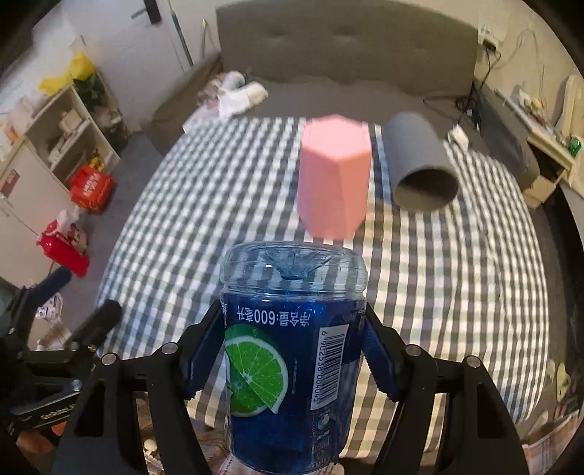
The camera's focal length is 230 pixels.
<question>Estimate the distance from the camera to point 357,345.</question>
<answer>About 9.0 centimetres</answer>
<question>Can you tell how far point 408,289 is from the camera?</question>
<answer>About 17.8 centimetres</answer>
<question>distance from camera to point 112,156?</question>
<answer>About 118.5 centimetres</answer>
<question>If you measured from the camera, would point 394,213 or point 400,354 be closer?</question>
<answer>Point 400,354</answer>
<question>Can you tell how far point 253,342 is from the camera?</question>
<answer>About 7.5 centimetres</answer>
<question>Depth reading at point 247,164?</question>
<answer>About 26.7 centimetres</answer>
